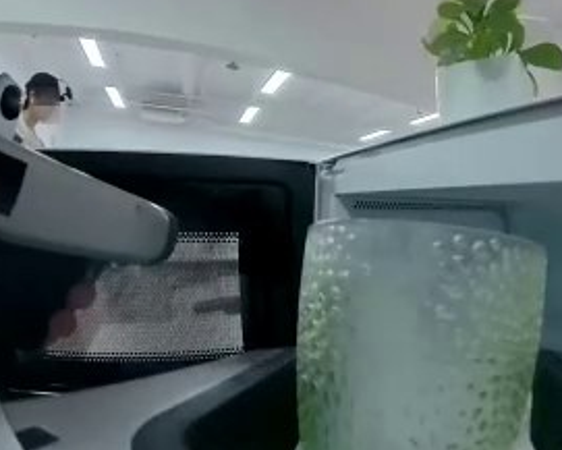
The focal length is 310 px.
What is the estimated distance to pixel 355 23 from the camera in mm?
2759

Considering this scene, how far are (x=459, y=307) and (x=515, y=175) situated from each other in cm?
7.7

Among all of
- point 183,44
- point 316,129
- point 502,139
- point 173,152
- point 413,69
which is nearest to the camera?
point 502,139

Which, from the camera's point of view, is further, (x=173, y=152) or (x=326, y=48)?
(x=326, y=48)

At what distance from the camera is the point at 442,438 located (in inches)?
2.21

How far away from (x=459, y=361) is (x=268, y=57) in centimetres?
299.1

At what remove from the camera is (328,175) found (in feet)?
0.876

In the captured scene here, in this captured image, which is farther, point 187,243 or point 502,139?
point 187,243

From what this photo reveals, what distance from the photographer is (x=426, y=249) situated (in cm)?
5.8

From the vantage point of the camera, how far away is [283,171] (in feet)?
0.872

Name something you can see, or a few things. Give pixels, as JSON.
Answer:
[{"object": "pale green bumpy glass cup", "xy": [417, 395]}]

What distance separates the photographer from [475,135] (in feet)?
0.373

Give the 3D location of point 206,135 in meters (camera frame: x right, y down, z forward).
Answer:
(-1.547, -1.736, 6.509)

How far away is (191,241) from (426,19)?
12.708ft

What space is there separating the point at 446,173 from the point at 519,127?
0.152ft

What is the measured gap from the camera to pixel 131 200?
0.133 m

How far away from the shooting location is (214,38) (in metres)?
2.462

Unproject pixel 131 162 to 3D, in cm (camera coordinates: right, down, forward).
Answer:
(-11.9, -4.6, 25.5)
